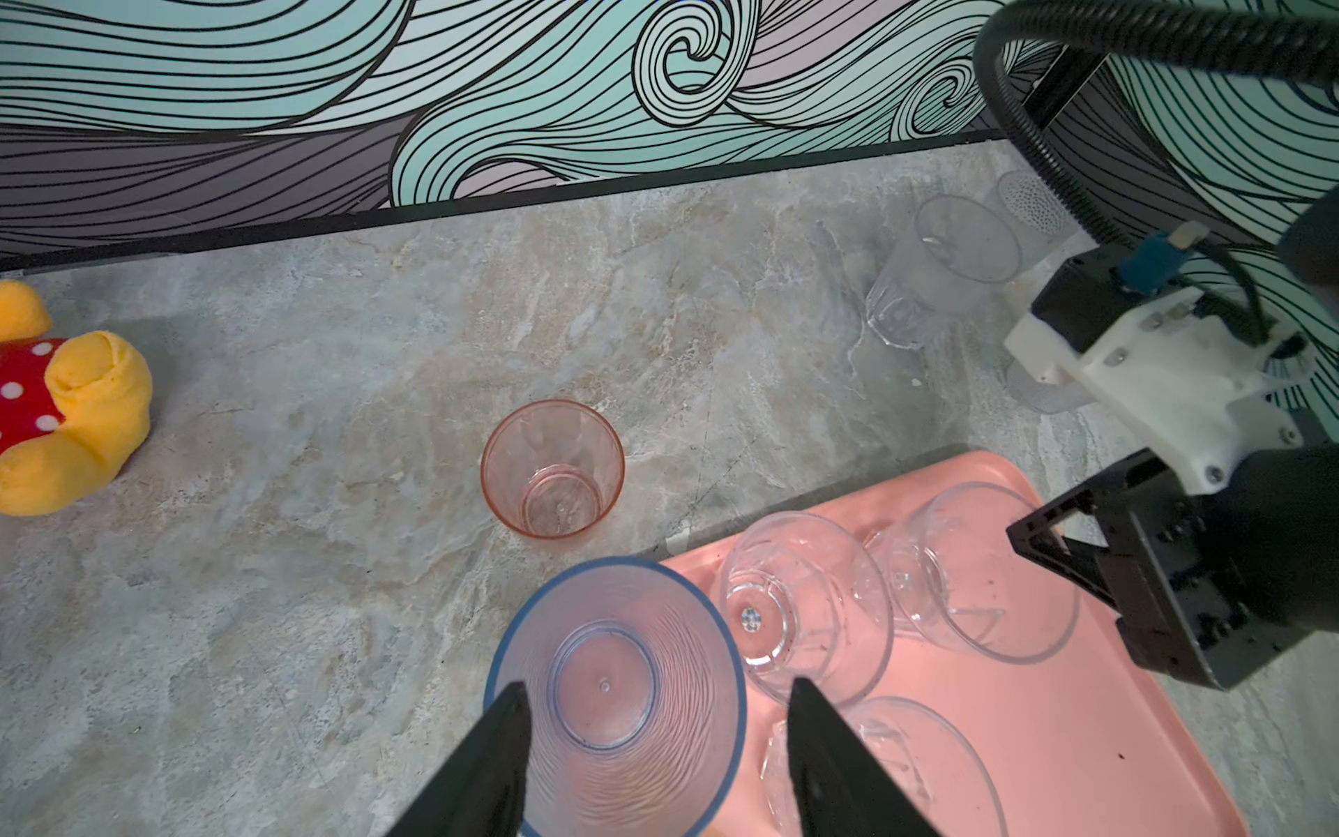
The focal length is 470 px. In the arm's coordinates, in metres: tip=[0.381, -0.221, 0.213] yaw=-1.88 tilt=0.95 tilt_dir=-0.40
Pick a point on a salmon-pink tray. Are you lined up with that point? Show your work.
Salmon-pink tray: at (1071, 725)
Going straight down, the gripper lands at: (629, 697)
Gap right in the image ≈ 0.293 m
Gap up in the image ≈ -0.021 m
Image right, in the arm's axes = (cos(yaw), sin(yaw)) = (cos(-1.88), sin(-1.88)) = (-0.304, -0.953)
Image up, in the arm's axes = (-sin(yaw), cos(yaw)) = (0.953, -0.304)
Move = gap right * image right + gap up * image up = 0.293 * (-0.304, -0.953) + (-0.021) * (0.953, -0.304) = (-0.109, -0.273) m
New position = tip + move = (0.381, -0.221) + (-0.109, -0.273) = (0.272, -0.494) m
Length of the move = sqrt((-0.109)^2 + (-0.273)^2) = 0.294 m
Lined up (within 0.02 m)? 0.294 >= 0.02, so no
